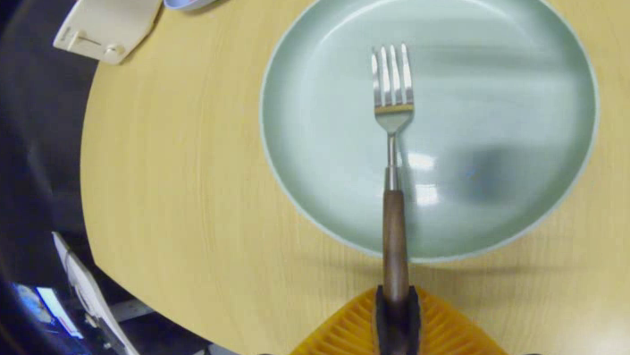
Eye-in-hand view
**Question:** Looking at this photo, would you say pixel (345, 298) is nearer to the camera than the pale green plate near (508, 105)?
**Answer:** Nope

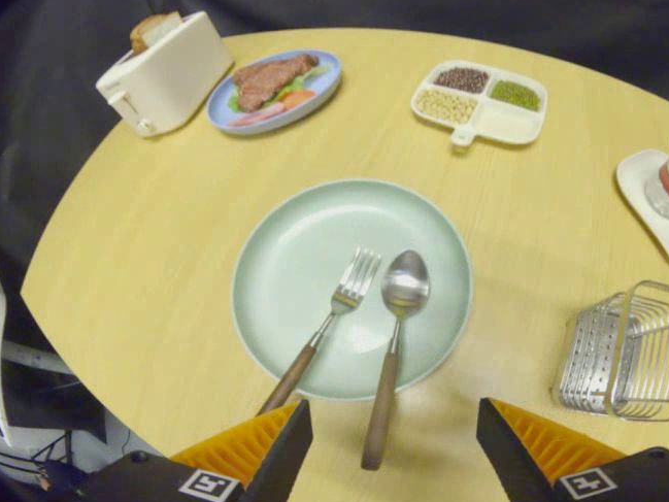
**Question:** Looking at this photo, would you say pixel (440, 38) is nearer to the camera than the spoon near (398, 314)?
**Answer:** Nope

